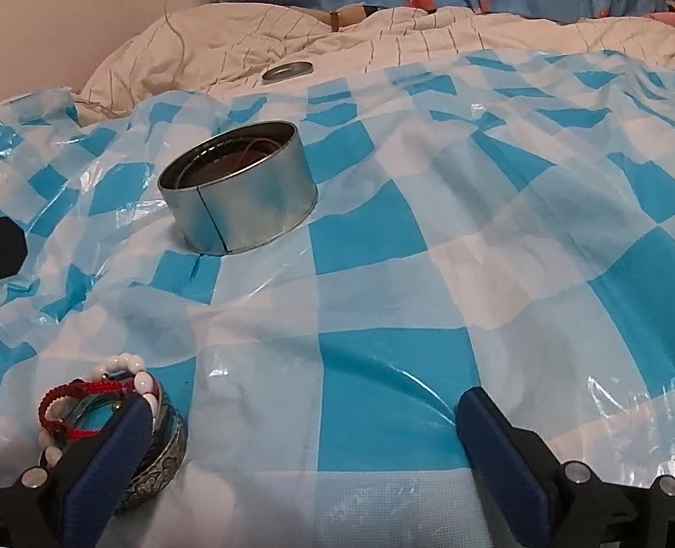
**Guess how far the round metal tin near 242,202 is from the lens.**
around 21.1 cm

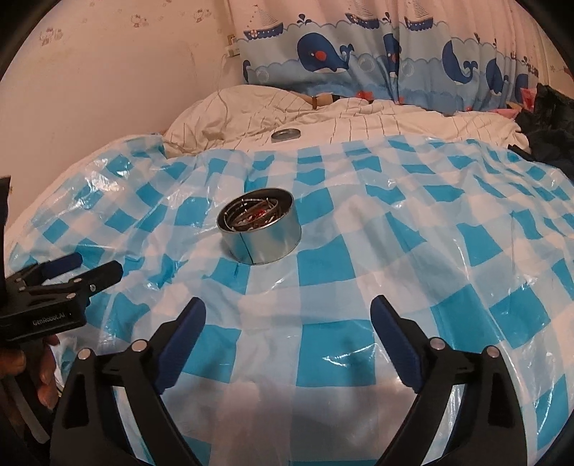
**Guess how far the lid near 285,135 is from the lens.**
around 68.7 cm

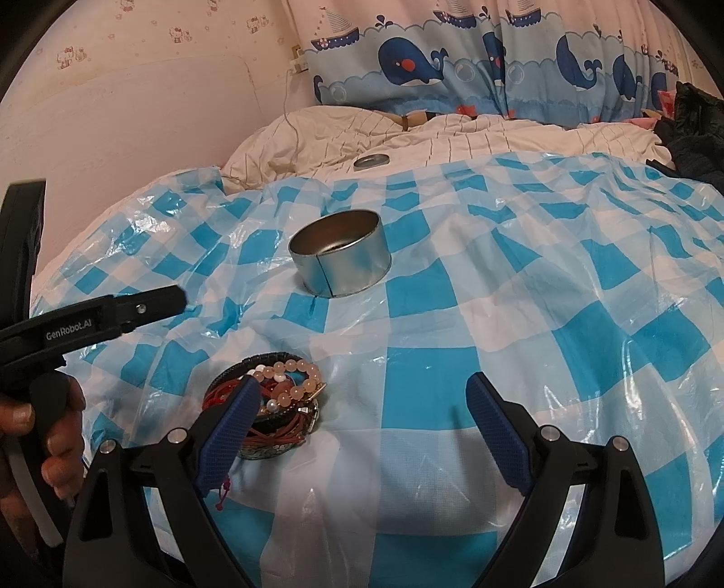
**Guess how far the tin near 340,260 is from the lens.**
around 24.9 cm

